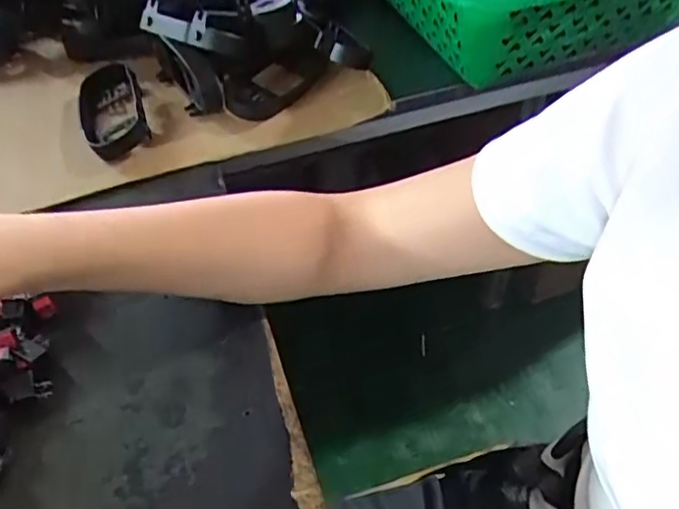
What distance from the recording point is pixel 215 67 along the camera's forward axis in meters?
0.506

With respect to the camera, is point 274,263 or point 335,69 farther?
point 335,69

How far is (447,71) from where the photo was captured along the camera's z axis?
0.607 m

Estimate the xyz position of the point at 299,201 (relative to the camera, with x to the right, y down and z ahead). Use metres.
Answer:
(-0.025, -0.034, 0.386)

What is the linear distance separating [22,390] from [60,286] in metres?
0.078

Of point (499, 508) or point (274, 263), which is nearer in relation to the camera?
point (274, 263)

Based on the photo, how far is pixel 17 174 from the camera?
1.537 ft

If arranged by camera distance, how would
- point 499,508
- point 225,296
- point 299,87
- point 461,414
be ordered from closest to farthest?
1. point 225,296
2. point 499,508
3. point 299,87
4. point 461,414

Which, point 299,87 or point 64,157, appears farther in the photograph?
point 299,87

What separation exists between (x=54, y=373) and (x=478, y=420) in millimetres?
872

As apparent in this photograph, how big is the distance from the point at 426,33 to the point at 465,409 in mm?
720

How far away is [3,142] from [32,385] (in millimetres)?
220

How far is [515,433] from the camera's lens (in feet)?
3.571

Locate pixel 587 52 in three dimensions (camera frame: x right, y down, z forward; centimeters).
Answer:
(20.7, -16.9, 51.4)

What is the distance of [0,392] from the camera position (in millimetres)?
332

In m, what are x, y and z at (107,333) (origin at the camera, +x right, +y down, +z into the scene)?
(-0.137, 0.047, 0.363)

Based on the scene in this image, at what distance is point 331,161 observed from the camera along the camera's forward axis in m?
0.578

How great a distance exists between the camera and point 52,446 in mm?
323

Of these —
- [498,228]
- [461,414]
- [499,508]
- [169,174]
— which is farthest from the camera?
[461,414]

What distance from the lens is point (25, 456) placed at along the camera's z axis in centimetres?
31.8

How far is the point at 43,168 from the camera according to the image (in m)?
0.466

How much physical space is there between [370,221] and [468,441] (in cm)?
82.1

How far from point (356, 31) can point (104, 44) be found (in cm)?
23.5
